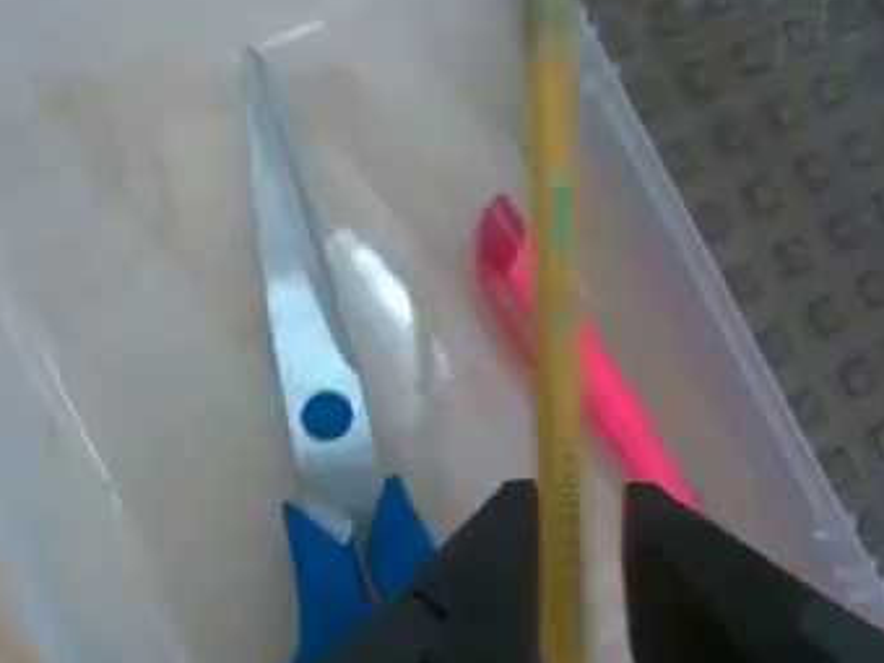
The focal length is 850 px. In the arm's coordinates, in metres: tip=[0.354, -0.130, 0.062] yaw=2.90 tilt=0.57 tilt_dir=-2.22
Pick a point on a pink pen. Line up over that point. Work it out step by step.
Pink pen: pixel (625, 422)
Going straight down, the gripper lands at: (463, 509)
Error right in the picture ≈ 0.033 m
Error up in the picture ≈ 0.017 m
Picture right, in the arm's axes = (cos(yaw), sin(yaw)) = (cos(2.90), sin(2.90)) = (-0.971, 0.239)
Picture up, in the arm's axes = (-sin(yaw), cos(yaw)) = (-0.239, -0.971)
Move = error right × picture right + error up × picture up = 0.033 × (-0.971, 0.239) + 0.017 × (-0.239, -0.971) = (-0.036, -0.009) m
Target = tip + move = (0.354, -0.130) + (-0.036, -0.009) = (0.318, -0.139) m
Length of the move = √((-0.036)² + (-0.009)²) = 0.037 m
Lined up already (within 0.02 m)? 0.037 ≥ 0.02, so no
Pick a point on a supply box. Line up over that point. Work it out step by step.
Supply box: pixel (6, 235)
Going straight down, the gripper lands at: (463, 509)
Error right in the picture ≈ -0.092 m
Error up in the picture ≈ 0.052 m
Picture right, in the arm's axes = (cos(yaw), sin(yaw)) = (cos(2.90), sin(2.90)) = (-0.971, 0.239)
Picture up, in the arm's axes = (-sin(yaw), cos(yaw)) = (-0.239, -0.971)
Move = error right × picture right + error up × picture up = -0.092 × (-0.971, 0.239) + 0.052 × (-0.239, -0.971) = (0.077, -0.072) m
Target = tip + move = (0.354, -0.130) + (0.077, -0.072) = (0.431, -0.202) m
Length of the move = √(0.077² + (-0.072)²) = 0.105 m
Lined up already (within 0.02 m)? 0.105 ≥ 0.02, so no
